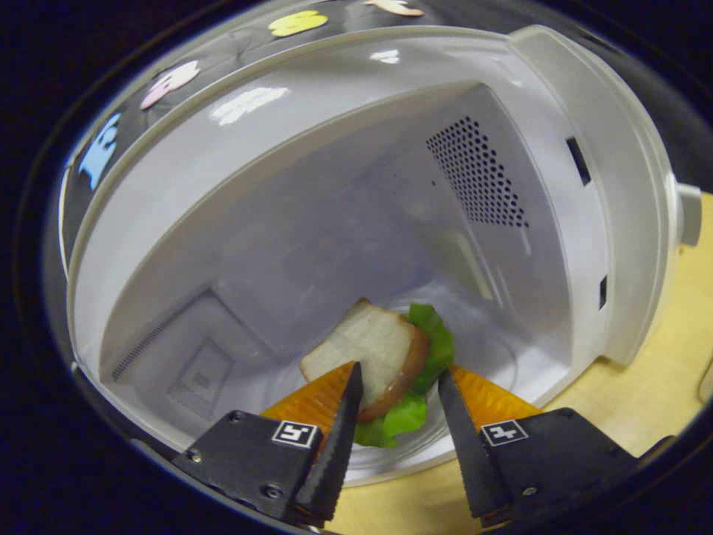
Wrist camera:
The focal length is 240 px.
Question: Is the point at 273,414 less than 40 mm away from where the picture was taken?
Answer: No.

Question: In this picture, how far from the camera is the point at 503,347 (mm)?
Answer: By my estimate, the point at 503,347 is 151 mm from the camera.

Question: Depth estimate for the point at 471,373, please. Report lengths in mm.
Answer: From the viewpoint of this photo, the point at 471,373 is 103 mm away.

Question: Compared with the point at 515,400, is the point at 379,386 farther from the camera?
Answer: Yes.

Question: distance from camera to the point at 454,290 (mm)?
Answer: From the lens, the point at 454,290 is about 226 mm away.

